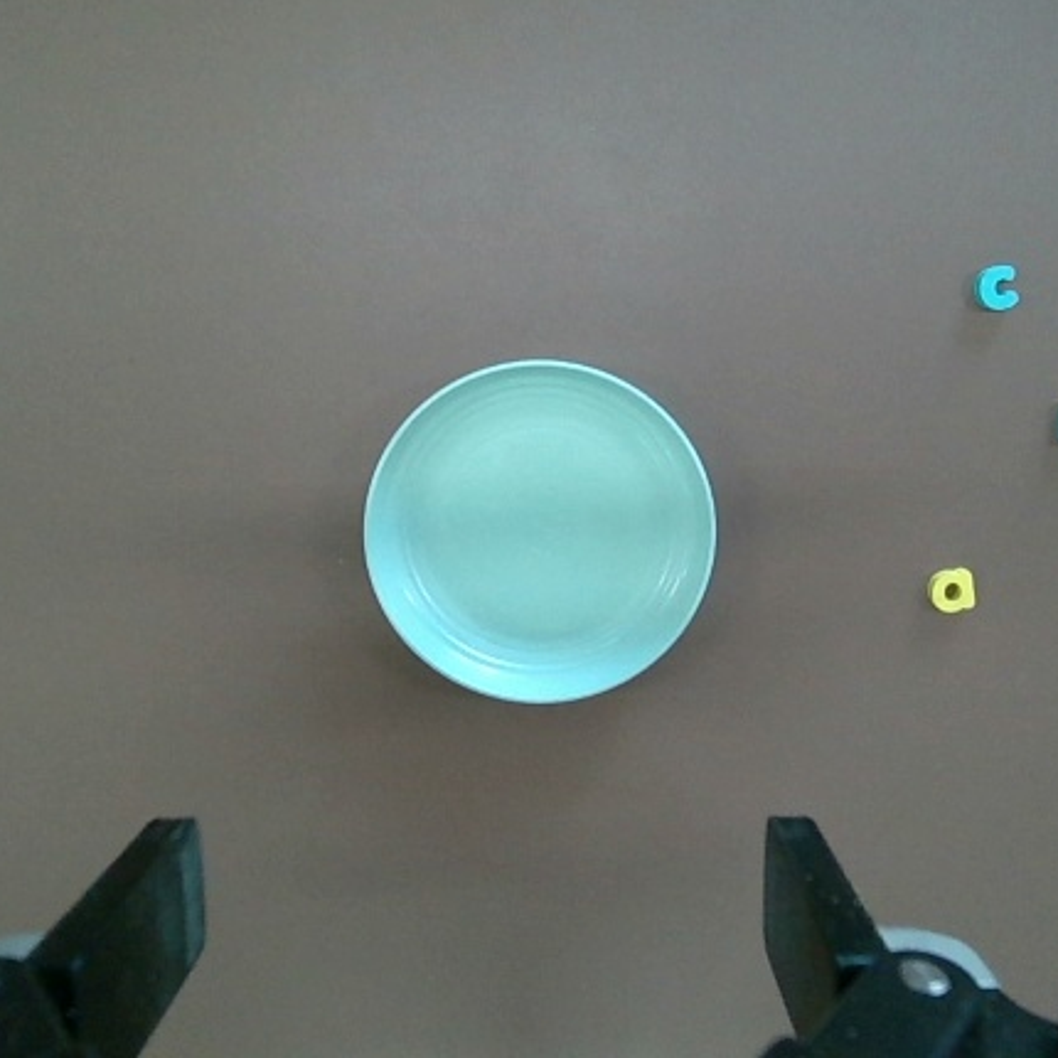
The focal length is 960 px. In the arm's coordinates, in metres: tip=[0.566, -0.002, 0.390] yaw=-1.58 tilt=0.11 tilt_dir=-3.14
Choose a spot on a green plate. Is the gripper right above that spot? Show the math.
Green plate: at (540, 530)
Spot straight below the gripper: (527, 455)
Error right in the picture: about 0.006 m
Error up in the picture: about -0.044 m
Picture right, in the arm's axes = (cos(yaw), sin(yaw)) = (cos(-1.58), sin(-1.58)) = (-0.009, -1.000)
Picture up, in the arm's axes = (-sin(yaw), cos(yaw)) = (1.000, -0.009)
Move = error right * picture right + error up * picture up = 0.006 * (-0.009, -1.000) + (-0.044) * (1.000, -0.009) = (-0.044, -0.006) m
Target = tip + move = (0.566, -0.002) + (-0.044, -0.006) = (0.522, -0.008) m
Length of the move = sqrt((-0.044)^2 + (-0.006)^2) = 0.044 m
Lined up (within 0.02 m)? 0.044 >= 0.02, so no
